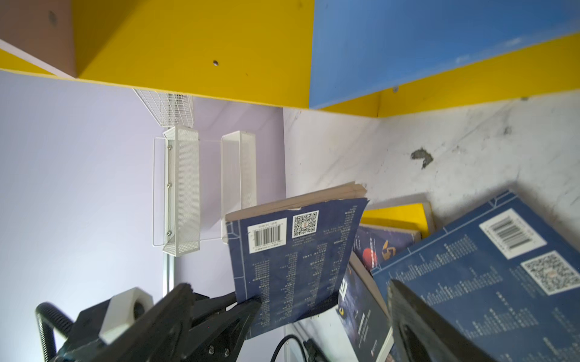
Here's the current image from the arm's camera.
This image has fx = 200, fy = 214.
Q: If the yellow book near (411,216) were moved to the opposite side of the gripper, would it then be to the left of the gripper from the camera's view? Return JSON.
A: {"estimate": "yes"}
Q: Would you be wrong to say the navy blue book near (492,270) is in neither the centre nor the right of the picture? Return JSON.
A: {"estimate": "yes"}
